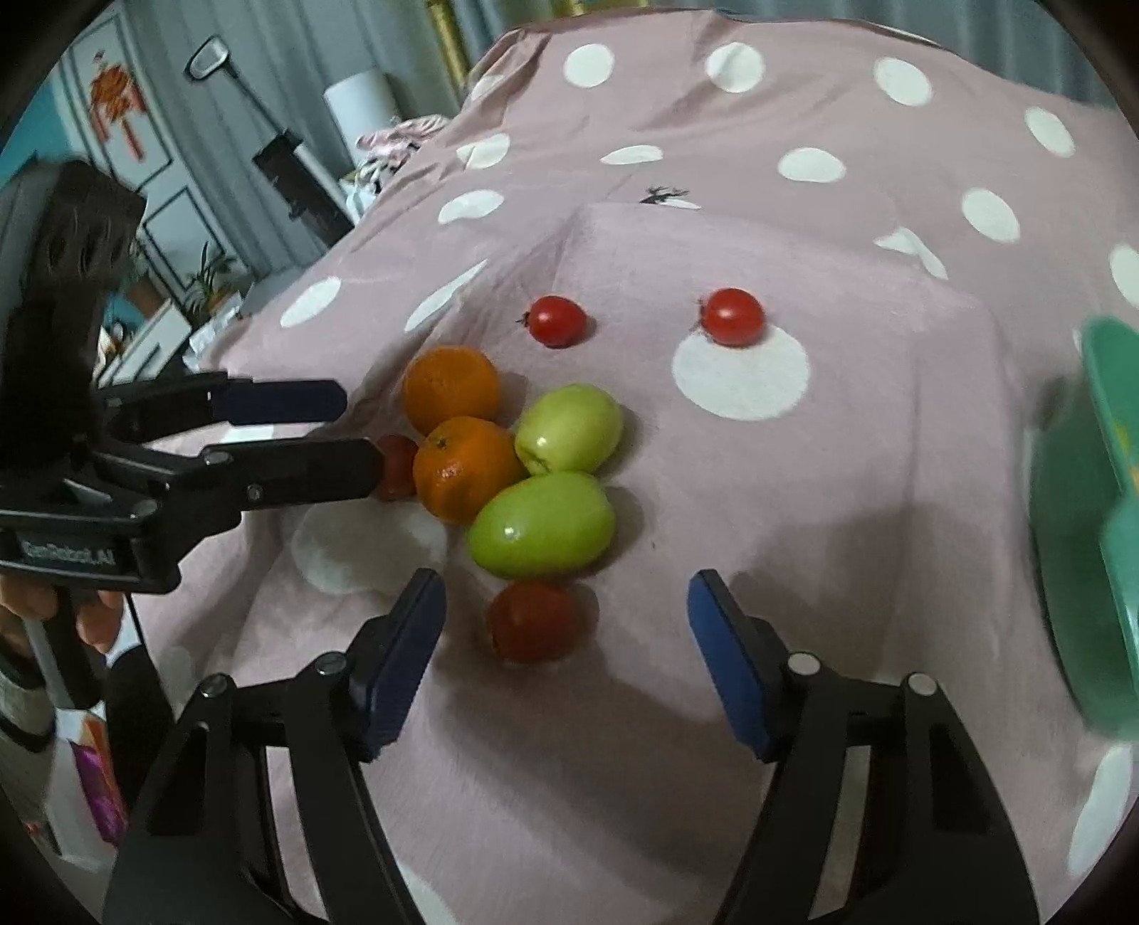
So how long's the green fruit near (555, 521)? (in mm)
51 millimetres
